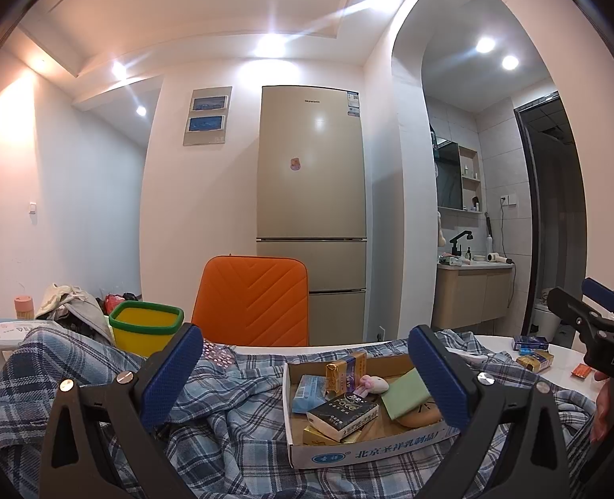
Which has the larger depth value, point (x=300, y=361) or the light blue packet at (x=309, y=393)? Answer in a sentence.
I think point (x=300, y=361).
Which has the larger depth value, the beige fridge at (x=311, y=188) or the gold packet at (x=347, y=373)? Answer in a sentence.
I think the beige fridge.
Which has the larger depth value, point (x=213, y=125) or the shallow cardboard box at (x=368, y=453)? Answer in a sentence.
I think point (x=213, y=125).
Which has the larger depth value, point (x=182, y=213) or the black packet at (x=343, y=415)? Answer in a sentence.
I think point (x=182, y=213).
